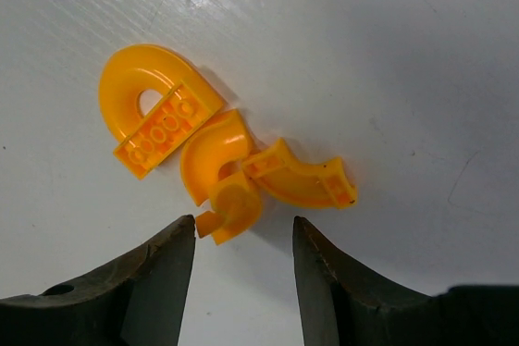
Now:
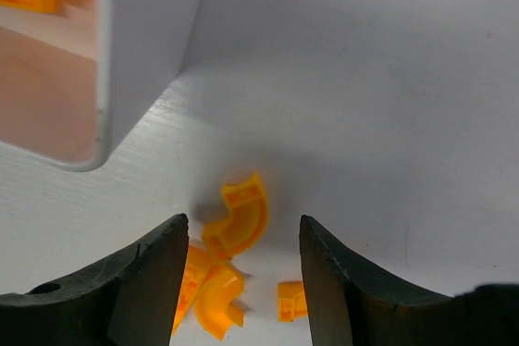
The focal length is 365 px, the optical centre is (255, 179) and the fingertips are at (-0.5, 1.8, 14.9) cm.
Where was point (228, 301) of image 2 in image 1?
[225, 161]
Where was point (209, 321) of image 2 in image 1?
[195, 182]
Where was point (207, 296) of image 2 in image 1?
[202, 147]
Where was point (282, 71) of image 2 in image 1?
out of view
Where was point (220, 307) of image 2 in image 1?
[214, 167]
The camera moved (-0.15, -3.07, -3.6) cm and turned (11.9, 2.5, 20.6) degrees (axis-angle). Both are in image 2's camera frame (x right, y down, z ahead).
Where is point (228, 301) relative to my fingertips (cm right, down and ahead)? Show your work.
Same point in image 1: (225, 161)
Lens distortion: small
With the camera's turn undone = (225, 161) rotated by (-11.9, -2.5, -20.6) degrees = (218, 251)
Parallax in y = 251 − 301 = -50 px
Pixels from centre = 251 − 179 = 72 px
Depth = (focal length × move down − pixels from centre × move ahead) / parallax = (365 × (-3.07) − 72 × (-3.6)) / (-50) = (-1120.55 − (-259.2)) / (-50) = -861.35 / (-50) = 17.2 cm
Right of the camera = (x − centre x) × depth / focal length = (228 − 255) × 17.2 / 365 = -1.3 cm
Down from the camera = (y − centre y) × depth / focal length = (301 − 179) × 17.2 / 365 = 5.7 cm
From the fingertips = (right, down, depth) − fingertips = (-1.3, 5.7, 17.2) − (-0.5, 1.8, 14.9) = (-0.8, 3.9, 2.3) cm
Would closing now pinch that exact spot? no
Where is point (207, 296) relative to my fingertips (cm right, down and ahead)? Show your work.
Same point in image 1: (202, 147)
Lens distortion: small
With the camera's turn undone = (202, 147) rotated by (-11.9, -2.5, -20.6) degrees = (191, 246)
Parallax in y = 246 − 296 = -50 px
Pixels from centre = 246 − 179 = 67 px
Depth = (focal length × move down − pixels from centre × move ahead) / parallax = (365 × (-3.07) − 67 × (-3.6)) / (-50) = (-1120.55 − (-241.2)) / (-50) = -879.35 / (-50) = 17.6 cm
Right of the camera = (x − centre x) × depth / focal length = (207 − 255) × 17.6 / 365 = -2.3 cm
Down from the camera = (y − centre y) × depth / focal length = (296 − 179) × 17.6 / 365 = 5.6 cm
From the fingertips = (right, down, depth) − fingertips = (-2.3, 5.6, 17.6) − (-0.5, 1.8, 14.9) = (-1.8, 3.8, 2.7) cm
Would closing now pinch that exact spot? no
